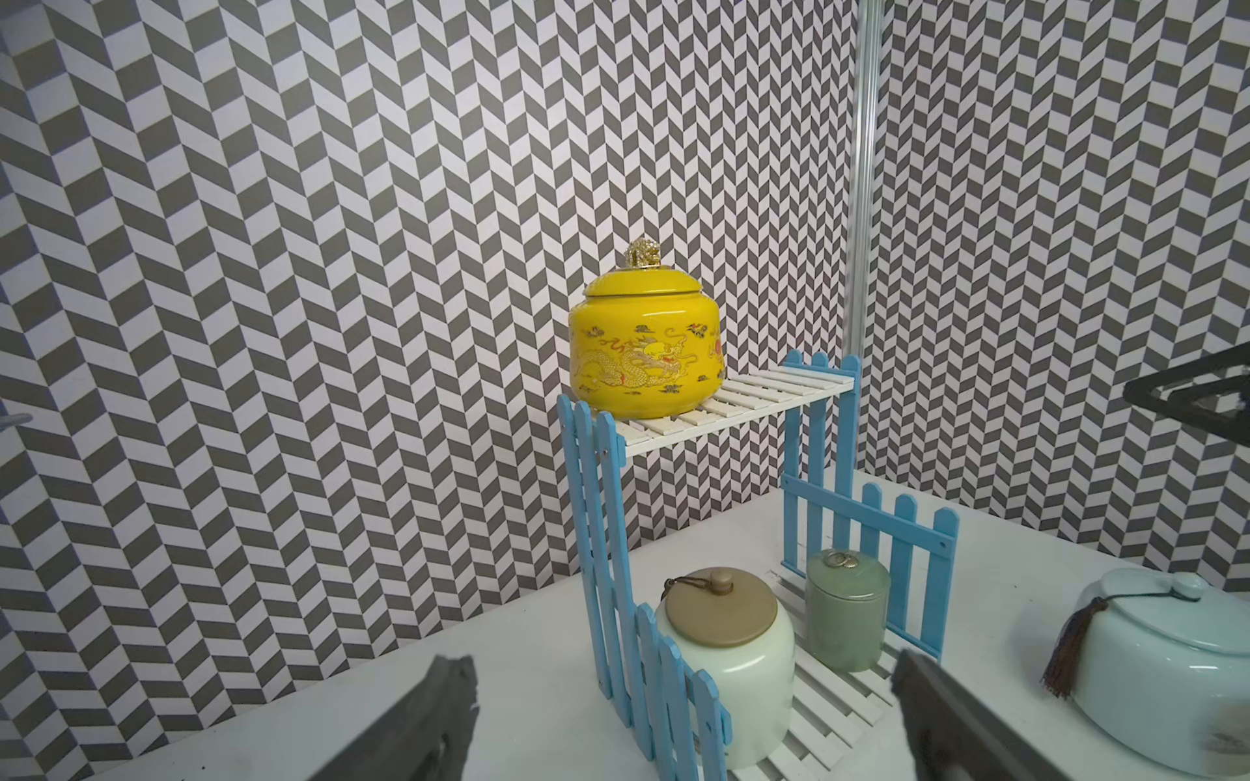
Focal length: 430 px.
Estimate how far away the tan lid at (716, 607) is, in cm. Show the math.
True size ≈ 9.8 cm
Edges: (664, 607), (777, 607)
Size in pixels = 777 − 664 = 113 px
Distance = focal length × true size ÷ size in pixels = 430 × 9.8 ÷ 113 = 37.3 cm
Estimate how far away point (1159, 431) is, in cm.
58.5
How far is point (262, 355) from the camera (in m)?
0.437
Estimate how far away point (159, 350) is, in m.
0.400
